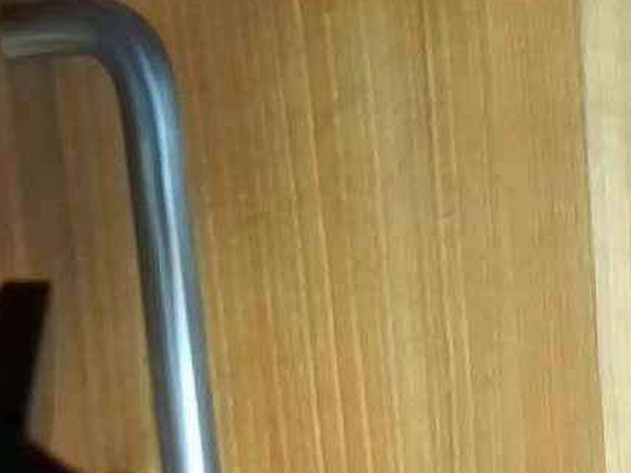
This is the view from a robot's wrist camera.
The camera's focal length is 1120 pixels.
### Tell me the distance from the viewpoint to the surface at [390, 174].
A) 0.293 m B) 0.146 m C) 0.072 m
A) 0.293 m

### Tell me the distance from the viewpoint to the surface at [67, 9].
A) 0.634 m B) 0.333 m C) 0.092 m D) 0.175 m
D) 0.175 m

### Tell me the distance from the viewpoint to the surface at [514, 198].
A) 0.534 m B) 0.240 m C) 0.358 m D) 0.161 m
C) 0.358 m

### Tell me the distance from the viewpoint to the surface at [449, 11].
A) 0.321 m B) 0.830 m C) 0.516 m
A) 0.321 m

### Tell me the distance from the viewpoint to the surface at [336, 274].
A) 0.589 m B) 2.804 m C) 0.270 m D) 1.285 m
C) 0.270 m

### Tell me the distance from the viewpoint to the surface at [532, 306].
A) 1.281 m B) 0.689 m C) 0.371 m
C) 0.371 m

